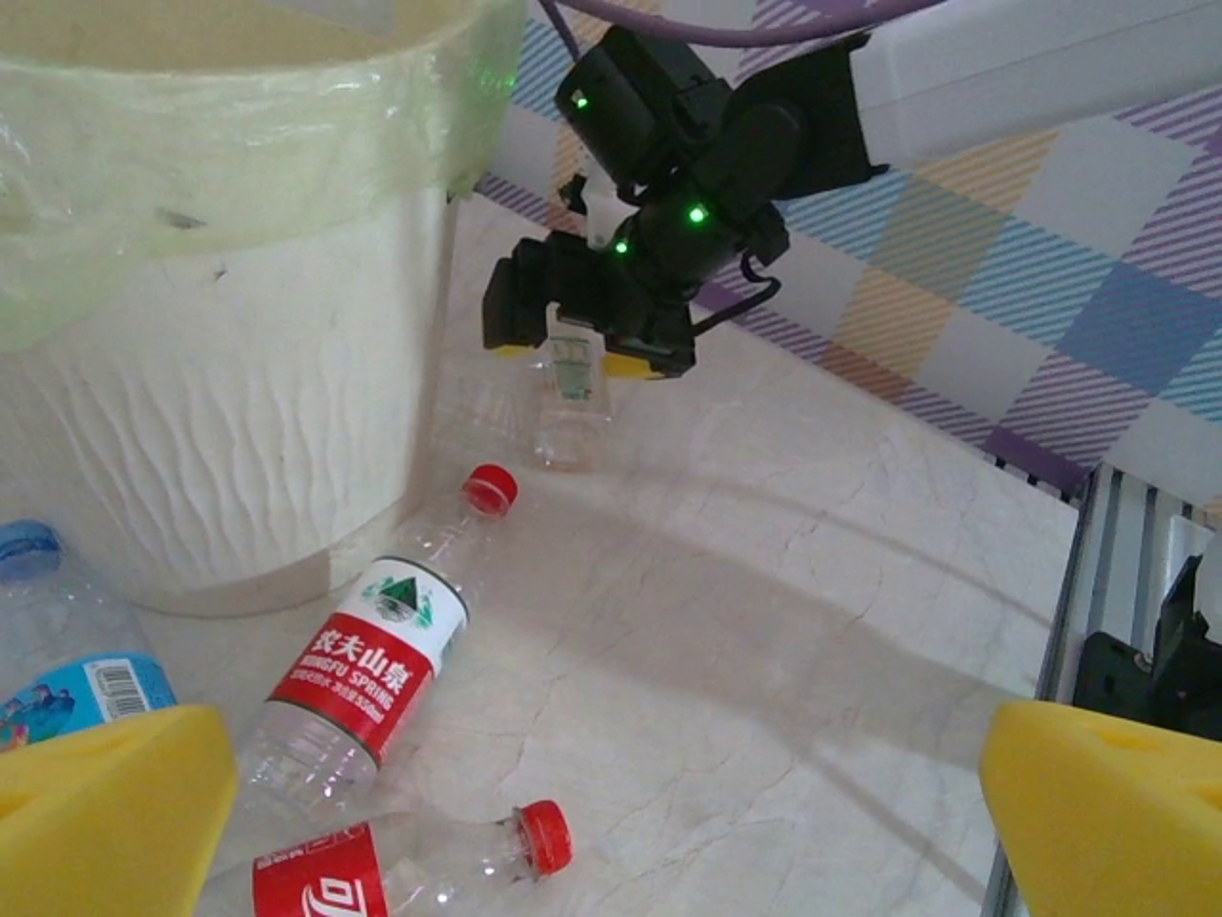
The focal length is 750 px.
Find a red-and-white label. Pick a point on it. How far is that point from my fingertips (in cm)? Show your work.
Where the fingertips would meet: pixel (606, 744), depth ~ 9.3 cm
Red-and-white label: pixel (329, 877), depth ~ 28.7 cm
Forward = object depth - fingertip depth = 28.7 - 9.3 = 19.4 cm
Right of the fingertips ~ -10.5 cm
Down from the fingertips ~ 12.6 cm
Distance = sqrt(forward**2 + right**2 + down**2) = sqrt(19.4**2 + (-10.5)**2 + 12.6**2) = 25.4 cm
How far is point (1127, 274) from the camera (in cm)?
58.4
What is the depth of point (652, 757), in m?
0.41
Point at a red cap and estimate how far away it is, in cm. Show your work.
Location: (545, 826)
Edges: (537, 804), (557, 869)
Size in the image = sqrt((557 - 537)**2 + (869 - 804)**2) = 68 px
Physical size ~ 2.8 cm
Depth = focal length * physical size / size in the image = 750 * 2.8 / 68 = 30.9 cm
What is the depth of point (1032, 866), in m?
0.08
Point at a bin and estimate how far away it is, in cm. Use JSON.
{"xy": [231, 172], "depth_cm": 23.4}
